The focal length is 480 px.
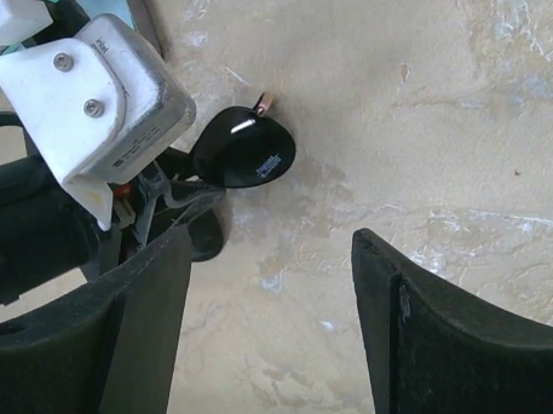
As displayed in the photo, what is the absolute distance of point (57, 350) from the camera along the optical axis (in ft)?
0.203

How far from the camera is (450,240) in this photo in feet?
0.832

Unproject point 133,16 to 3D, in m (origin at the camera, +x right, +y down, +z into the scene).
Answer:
(-0.090, -0.121, 0.296)

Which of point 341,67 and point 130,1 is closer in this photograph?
point 341,67

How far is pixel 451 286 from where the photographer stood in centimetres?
9.8

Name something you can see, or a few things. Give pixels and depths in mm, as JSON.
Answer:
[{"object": "grey case", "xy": [139, 7], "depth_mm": 301}, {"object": "free lens", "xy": [246, 156], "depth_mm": 284}]

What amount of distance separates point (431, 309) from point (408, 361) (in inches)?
0.43

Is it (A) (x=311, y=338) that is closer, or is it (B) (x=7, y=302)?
(B) (x=7, y=302)

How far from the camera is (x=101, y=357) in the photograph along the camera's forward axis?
0.251 ft

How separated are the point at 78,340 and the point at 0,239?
146 mm

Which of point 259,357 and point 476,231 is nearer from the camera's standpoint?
point 476,231

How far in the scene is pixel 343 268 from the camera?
29.6cm

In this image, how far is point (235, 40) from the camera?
0.922 feet

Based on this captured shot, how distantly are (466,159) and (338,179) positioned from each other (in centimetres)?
7.3

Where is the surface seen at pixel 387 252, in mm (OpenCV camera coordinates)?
(29, 12, 123)

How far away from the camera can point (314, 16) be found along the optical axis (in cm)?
25.1

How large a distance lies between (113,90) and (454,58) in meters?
0.160

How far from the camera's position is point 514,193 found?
228mm
